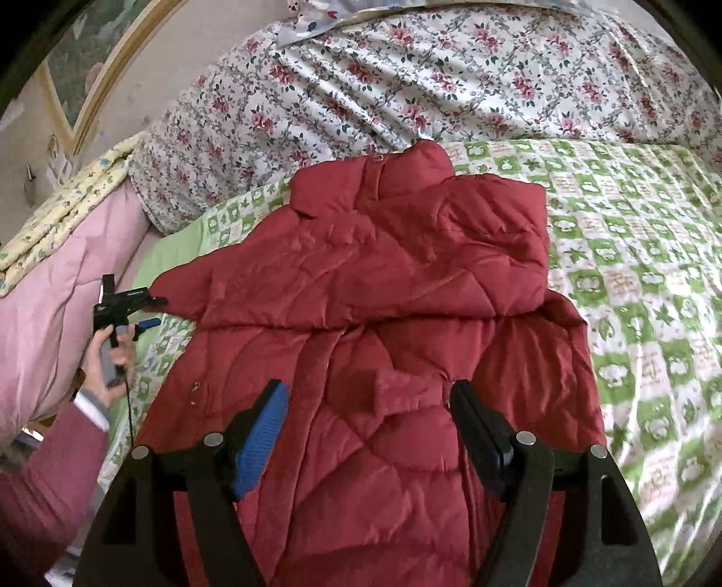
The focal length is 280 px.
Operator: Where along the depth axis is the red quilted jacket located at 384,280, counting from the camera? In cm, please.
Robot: 25.6 cm
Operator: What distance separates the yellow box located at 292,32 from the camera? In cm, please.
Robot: This photo doesn't show any yellow box.
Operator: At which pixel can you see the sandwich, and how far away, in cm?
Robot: I'd need a view that shows the sandwich, and this one doesn't.
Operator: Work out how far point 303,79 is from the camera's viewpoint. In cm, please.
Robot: 35.4 cm
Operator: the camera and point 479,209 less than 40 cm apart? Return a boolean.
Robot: true
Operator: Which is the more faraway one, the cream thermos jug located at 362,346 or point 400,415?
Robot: This image doesn't seem to have a cream thermos jug in it.
